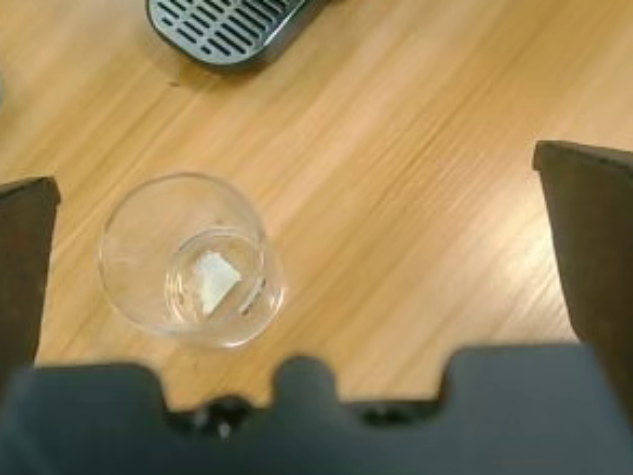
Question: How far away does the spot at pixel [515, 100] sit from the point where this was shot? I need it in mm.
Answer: 359 mm.

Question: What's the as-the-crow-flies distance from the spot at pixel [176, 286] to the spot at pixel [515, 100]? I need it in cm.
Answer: Close to 21 cm.

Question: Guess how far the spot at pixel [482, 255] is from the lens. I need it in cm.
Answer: Roughly 34 cm from the viewpoint.

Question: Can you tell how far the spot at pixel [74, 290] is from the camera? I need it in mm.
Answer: Roughly 355 mm from the viewpoint.

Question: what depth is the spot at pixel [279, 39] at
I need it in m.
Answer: Depth: 0.36 m.

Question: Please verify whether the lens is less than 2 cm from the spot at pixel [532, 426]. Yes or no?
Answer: No

